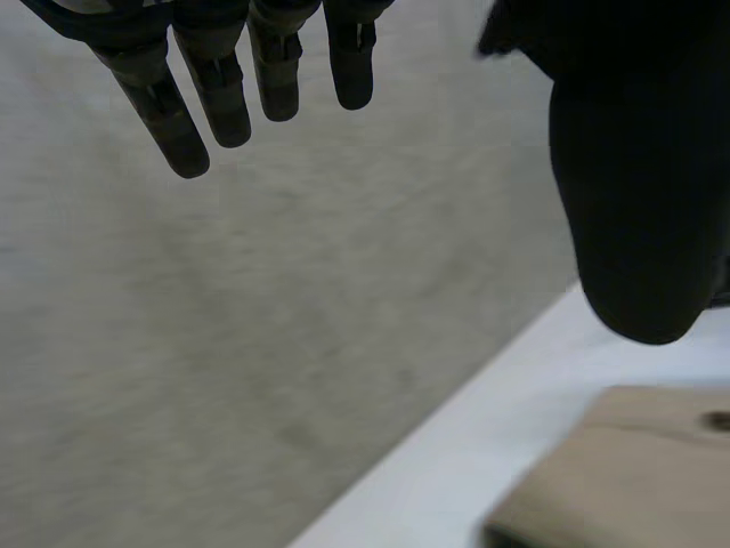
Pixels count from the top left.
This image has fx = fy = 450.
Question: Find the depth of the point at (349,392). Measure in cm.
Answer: Somewhere near 64.2 cm.

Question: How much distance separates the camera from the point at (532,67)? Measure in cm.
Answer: It's about 95.5 cm away.

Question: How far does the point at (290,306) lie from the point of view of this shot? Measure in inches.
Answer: It's roughly 24.9 in from the lens.

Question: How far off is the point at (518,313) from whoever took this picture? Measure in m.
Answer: The point at (518,313) sits about 0.797 m away.

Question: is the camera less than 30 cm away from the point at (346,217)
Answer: no

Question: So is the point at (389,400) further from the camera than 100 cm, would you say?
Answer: no

